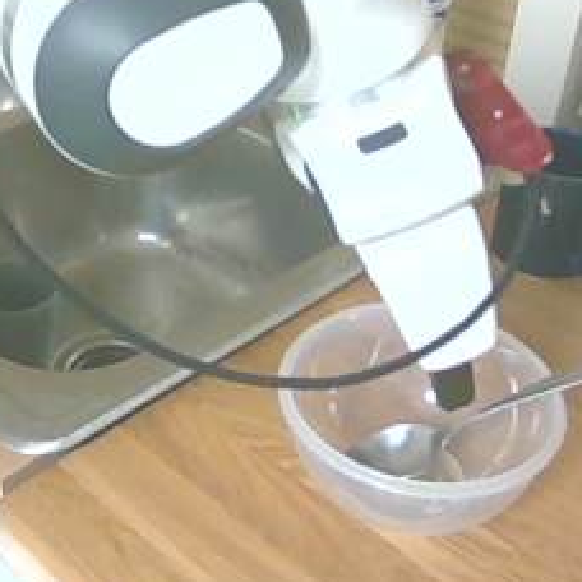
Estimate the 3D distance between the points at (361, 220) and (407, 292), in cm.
4.0
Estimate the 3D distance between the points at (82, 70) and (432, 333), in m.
0.192
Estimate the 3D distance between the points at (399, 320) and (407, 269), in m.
0.025
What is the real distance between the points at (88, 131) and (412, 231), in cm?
14.5
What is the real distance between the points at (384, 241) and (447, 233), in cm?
2.6
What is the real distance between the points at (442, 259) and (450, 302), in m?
0.022
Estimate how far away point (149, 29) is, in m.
0.351
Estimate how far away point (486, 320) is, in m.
0.436
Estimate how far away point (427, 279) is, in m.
0.422
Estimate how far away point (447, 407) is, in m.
0.548
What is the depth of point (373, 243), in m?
0.423
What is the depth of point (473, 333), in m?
0.439
